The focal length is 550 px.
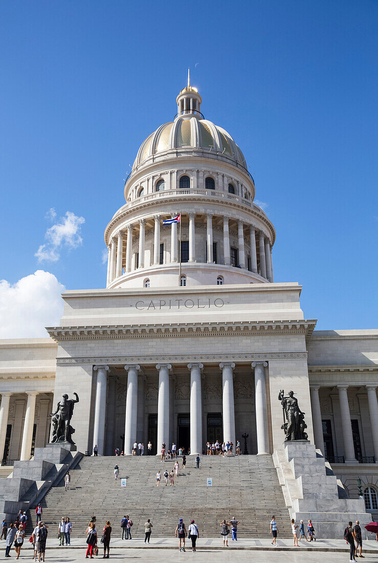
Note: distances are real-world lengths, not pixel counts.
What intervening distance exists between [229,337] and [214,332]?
1264 millimetres

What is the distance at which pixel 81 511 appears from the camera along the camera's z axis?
29172 mm

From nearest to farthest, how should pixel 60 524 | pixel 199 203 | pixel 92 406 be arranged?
pixel 60 524
pixel 92 406
pixel 199 203

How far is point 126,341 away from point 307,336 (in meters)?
15.0

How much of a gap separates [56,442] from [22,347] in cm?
1457

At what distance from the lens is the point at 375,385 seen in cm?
4556

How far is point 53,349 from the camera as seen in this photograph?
4981 centimetres

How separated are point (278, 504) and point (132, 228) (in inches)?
1575

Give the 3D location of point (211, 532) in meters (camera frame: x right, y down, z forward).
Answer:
(1.08, 12.03, 26.56)

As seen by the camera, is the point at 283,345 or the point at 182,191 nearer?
the point at 283,345

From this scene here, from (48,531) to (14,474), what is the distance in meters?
6.75

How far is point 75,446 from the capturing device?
39.5m

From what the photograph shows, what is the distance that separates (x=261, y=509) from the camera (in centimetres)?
2859

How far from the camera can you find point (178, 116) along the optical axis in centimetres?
7444

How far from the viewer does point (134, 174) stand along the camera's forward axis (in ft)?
226

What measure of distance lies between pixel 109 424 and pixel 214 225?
26.9 meters

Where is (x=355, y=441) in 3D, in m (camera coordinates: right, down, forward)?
(13.84, 13.35, 46.00)

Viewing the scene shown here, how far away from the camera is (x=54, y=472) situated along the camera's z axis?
3400cm

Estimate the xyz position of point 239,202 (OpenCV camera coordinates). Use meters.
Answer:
(5.72, -8.93, 62.47)

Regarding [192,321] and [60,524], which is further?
[192,321]

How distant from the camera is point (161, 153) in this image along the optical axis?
66.9 meters

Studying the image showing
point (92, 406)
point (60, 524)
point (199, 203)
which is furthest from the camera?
point (199, 203)

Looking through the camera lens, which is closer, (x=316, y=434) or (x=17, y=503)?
(x=17, y=503)
